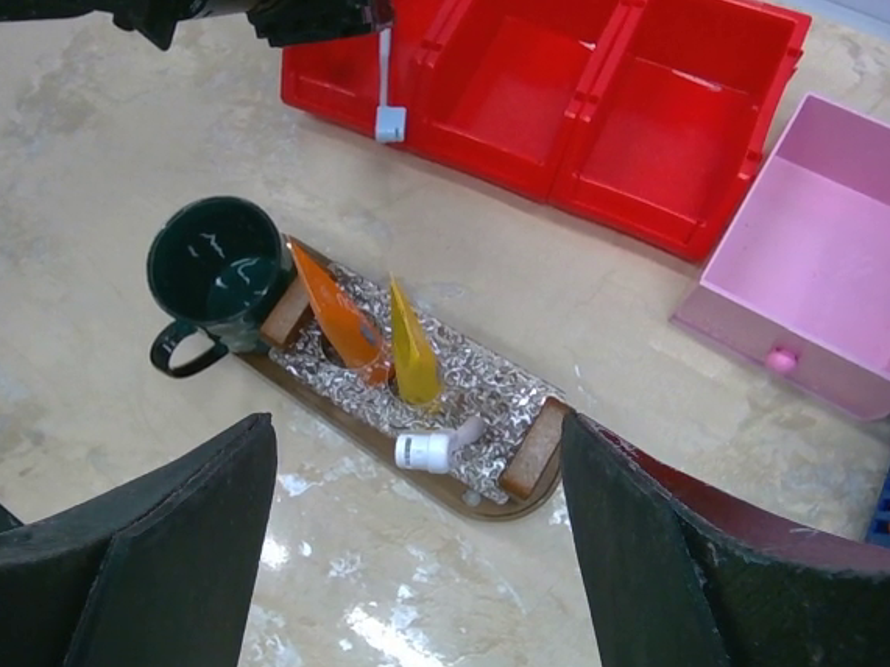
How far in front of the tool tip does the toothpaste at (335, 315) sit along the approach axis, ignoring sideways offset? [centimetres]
About 13.1 cm along the axis.
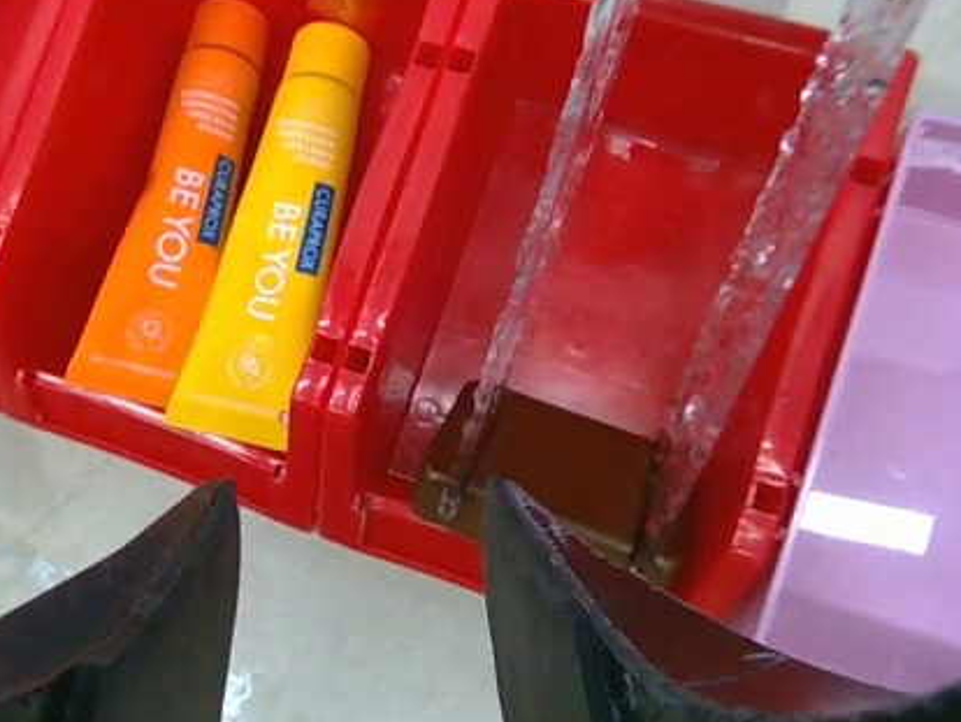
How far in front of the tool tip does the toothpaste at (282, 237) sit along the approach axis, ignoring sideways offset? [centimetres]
About 15.0 cm along the axis.
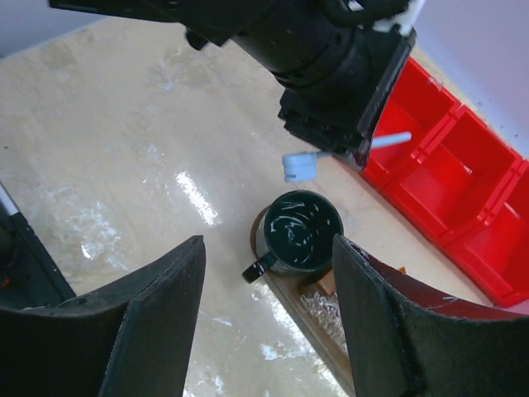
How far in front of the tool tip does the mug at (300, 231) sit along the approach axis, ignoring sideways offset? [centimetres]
About 15.8 cm along the axis.
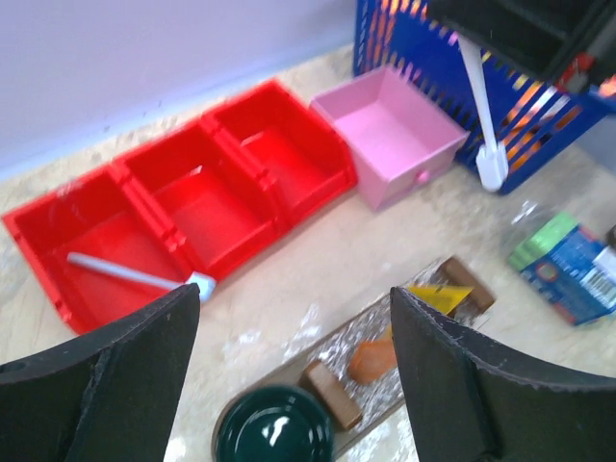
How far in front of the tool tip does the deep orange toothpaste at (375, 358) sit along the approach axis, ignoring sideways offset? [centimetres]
About 3.1 cm along the axis.
